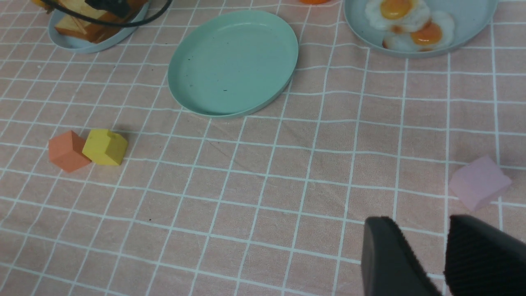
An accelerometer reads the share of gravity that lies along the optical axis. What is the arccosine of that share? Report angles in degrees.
33°.
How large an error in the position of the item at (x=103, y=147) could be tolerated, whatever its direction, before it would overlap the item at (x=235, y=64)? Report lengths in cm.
9 centimetres.
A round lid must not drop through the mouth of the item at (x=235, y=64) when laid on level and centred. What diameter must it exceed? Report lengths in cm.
18 centimetres.
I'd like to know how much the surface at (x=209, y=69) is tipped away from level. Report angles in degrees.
0°.
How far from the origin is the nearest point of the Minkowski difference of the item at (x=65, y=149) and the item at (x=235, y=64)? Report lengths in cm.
13 centimetres.
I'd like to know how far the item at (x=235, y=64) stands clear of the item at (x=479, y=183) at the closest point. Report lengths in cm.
22 centimetres.
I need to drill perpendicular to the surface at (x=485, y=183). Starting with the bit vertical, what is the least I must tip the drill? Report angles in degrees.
0°.
